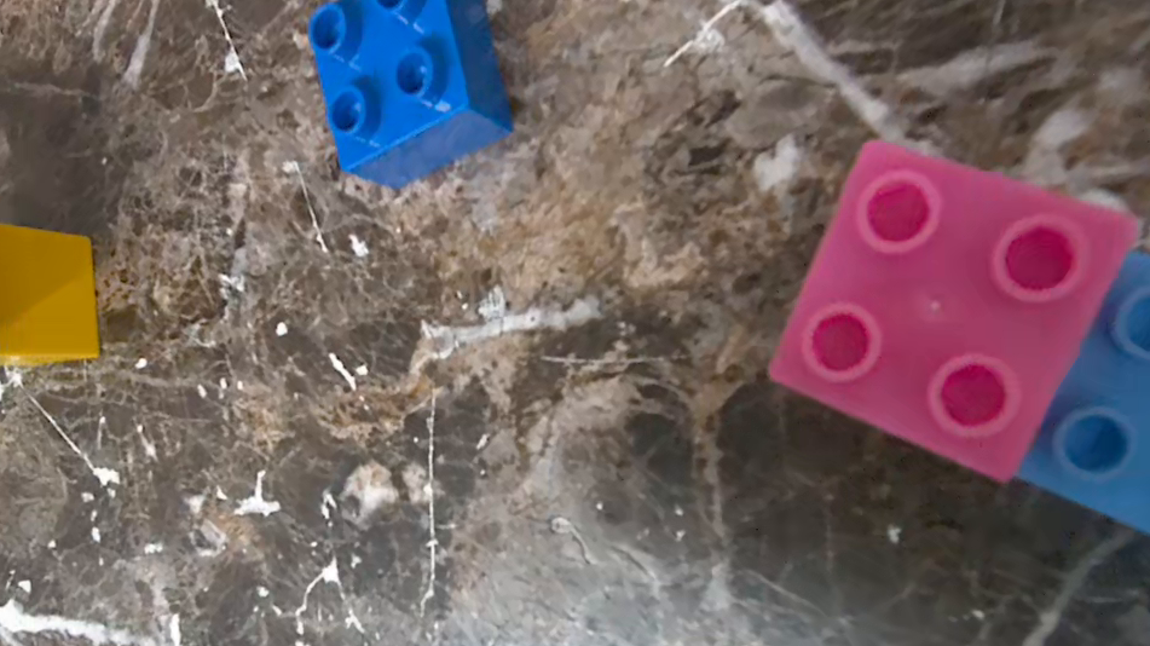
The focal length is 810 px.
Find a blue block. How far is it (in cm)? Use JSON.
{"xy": [406, 63], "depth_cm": 15.4}
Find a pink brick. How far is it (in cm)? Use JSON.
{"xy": [963, 269], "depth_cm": 10.0}
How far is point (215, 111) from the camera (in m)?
0.207
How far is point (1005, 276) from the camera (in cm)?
9.5
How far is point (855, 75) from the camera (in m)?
0.140
